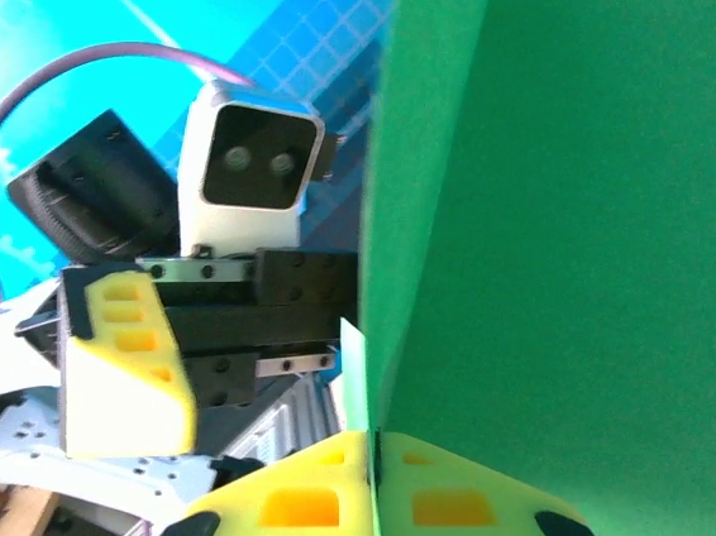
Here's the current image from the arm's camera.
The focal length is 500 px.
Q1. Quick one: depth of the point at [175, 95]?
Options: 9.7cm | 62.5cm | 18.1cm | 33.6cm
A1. 62.5cm

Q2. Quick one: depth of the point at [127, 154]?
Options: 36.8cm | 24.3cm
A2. 24.3cm

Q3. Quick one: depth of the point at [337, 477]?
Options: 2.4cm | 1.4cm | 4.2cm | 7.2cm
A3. 7.2cm

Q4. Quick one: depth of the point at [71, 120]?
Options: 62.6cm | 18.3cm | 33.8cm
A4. 62.6cm

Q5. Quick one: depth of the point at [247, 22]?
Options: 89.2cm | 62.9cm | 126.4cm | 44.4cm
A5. 62.9cm

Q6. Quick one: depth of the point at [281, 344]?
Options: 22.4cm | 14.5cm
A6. 22.4cm

